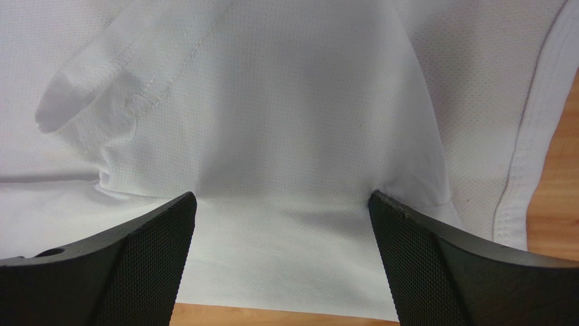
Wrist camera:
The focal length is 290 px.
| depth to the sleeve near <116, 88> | 14.2 cm |
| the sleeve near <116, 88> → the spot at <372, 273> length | 17.5 cm |
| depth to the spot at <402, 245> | 11.1 cm |
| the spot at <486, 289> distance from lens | 6.4 cm |
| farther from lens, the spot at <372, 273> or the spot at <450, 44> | the spot at <372, 273> |
